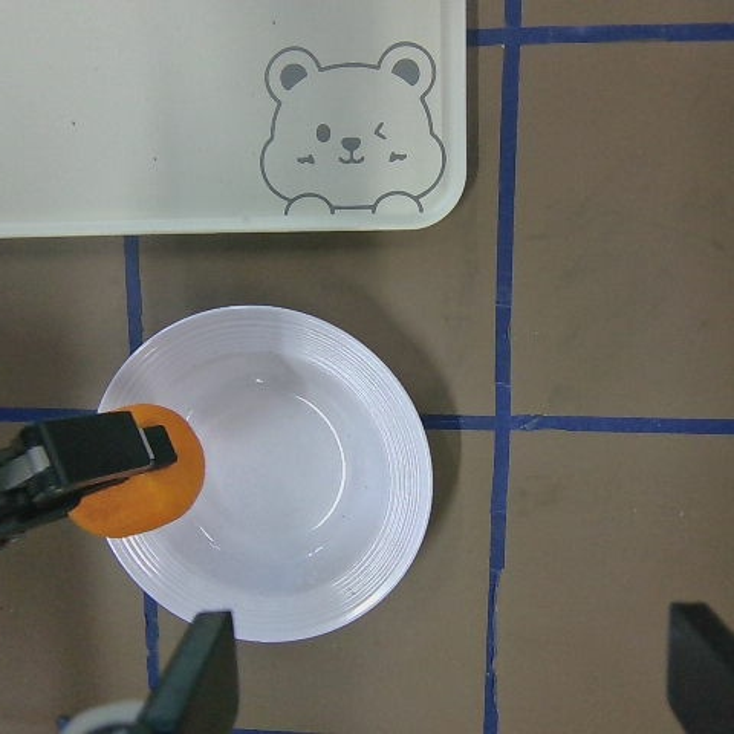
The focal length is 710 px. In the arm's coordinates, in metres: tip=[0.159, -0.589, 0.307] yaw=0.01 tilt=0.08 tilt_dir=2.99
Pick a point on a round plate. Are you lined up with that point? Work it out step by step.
Round plate: pixel (302, 531)
Where the gripper would land: (453, 408)
Error right in the picture ≈ -0.104 m
Error up in the picture ≈ -0.084 m
Picture right, in the arm's axes = (cos(yaw), sin(yaw)) = (cos(0.01), sin(0.01)) = (1.000, 0.010)
Picture up, in the arm's axes = (-sin(yaw), cos(yaw)) = (-0.010, 1.000)
Move = error right × picture right + error up × picture up = -0.104 × (1.000, 0.010) + (-0.084) × (-0.010, 1.000) = (-0.103, -0.085) m
New position = tip + move = (0.159, -0.589) + (-0.103, -0.085) = (0.056, -0.674) m
Distance to move = √((-0.103)² + (-0.085)²) = 0.134 m
Lined up (within 0.02 m)? 0.134 ≥ 0.02, so no
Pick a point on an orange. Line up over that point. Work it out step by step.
Orange: pixel (149, 500)
Where the gripper would land: (453, 408)
Error right in the picture ≈ -0.154 m
Error up in the picture ≈ -0.027 m
Picture right, in the arm's axes = (cos(yaw), sin(yaw)) = (cos(0.01), sin(0.01)) = (1.000, 0.010)
Picture up, in the arm's axes = (-sin(yaw), cos(yaw)) = (-0.010, 1.000)
Move = error right × picture right + error up × picture up = -0.154 × (1.000, 0.010) + (-0.027) × (-0.010, 1.000) = (-0.154, -0.029) m
New position = tip + move = (0.159, -0.589) + (-0.154, -0.029) = (0.005, -0.618) m
Distance to move = √((-0.154)² + (-0.029)²) = 0.157 m
Lined up before moving (within 0.02 m)? 0.157 ≥ 0.02, so no
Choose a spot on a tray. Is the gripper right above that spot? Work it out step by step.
Tray: pixel (80, 115)
Where the gripper would land: (453, 408)
Error right in the picture ≈ -0.233 m
Error up in the picture ≈ 0.193 m
Picture right, in the arm's axes = (cos(yaw), sin(yaw)) = (cos(0.01), sin(0.01)) = (1.000, 0.010)
Picture up, in the arm's axes = (-sin(yaw), cos(yaw)) = (-0.010, 1.000)
Move = error right × picture right + error up × picture up = -0.233 × (1.000, 0.010) + 0.193 × (-0.010, 1.000) = (-0.235, 0.191) m
New position = tip + move = (0.159, -0.589) + (-0.235, 0.191) = (-0.076, -0.398) m
Distance to move = √((-0.235)² + 0.191²) = 0.303 m
Lined up (within 0.02 m)? 0.303 ≥ 0.02, so no
